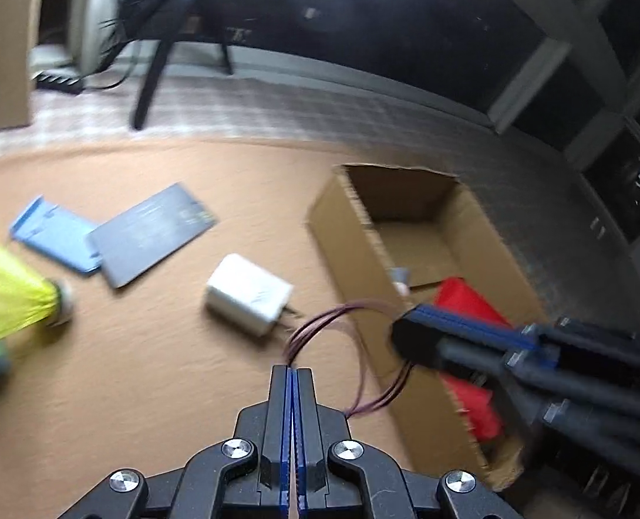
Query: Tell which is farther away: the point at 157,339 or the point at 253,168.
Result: the point at 253,168
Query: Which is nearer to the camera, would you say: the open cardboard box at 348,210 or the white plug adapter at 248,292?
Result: the white plug adapter
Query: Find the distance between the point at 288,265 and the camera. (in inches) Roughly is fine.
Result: about 11 inches
